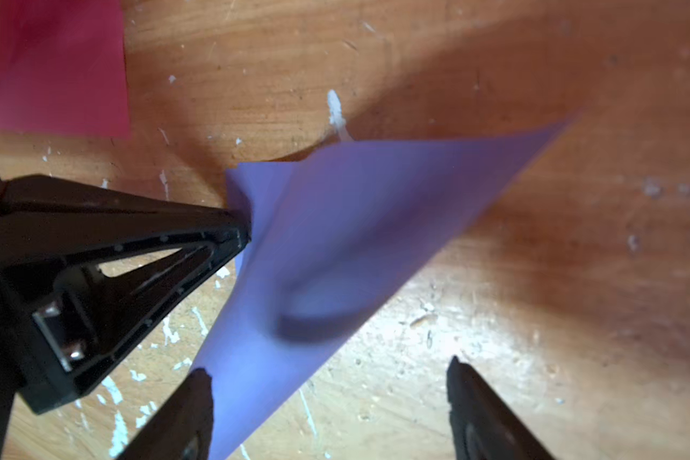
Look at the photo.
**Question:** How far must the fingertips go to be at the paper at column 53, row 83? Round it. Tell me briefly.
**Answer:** From the end effector fingertips to the paper at column 53, row 83 it is 9 inches.

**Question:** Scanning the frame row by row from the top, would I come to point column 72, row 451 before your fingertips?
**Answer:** No.

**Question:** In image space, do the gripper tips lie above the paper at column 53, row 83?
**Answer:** No.

